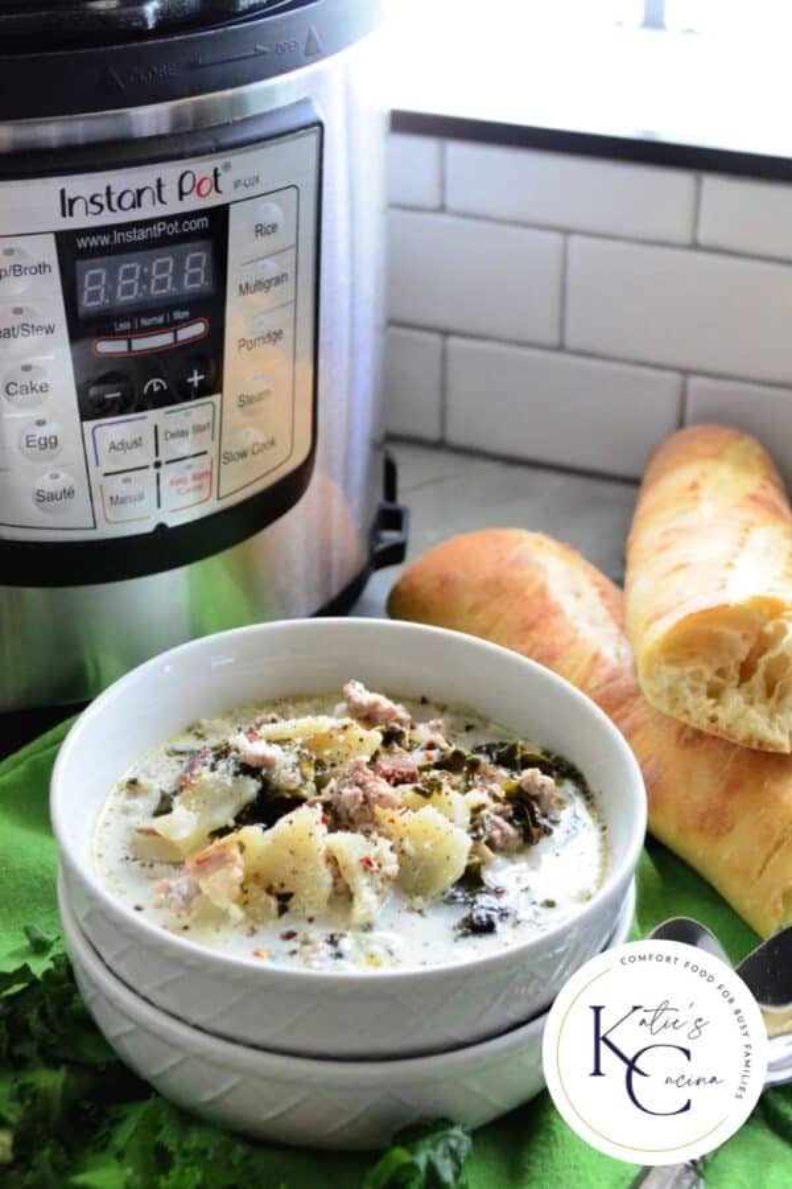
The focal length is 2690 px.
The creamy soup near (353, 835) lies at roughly 0.716 meters from the camera.
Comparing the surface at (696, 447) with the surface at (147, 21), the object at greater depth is the surface at (696, 447).
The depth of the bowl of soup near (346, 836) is 0.713 meters.
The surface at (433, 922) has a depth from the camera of 0.711 meters.
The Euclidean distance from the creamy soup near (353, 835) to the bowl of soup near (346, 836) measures 0.004 meters.
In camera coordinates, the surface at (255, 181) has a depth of 0.796 meters.
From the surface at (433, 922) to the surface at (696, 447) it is 0.323 meters.
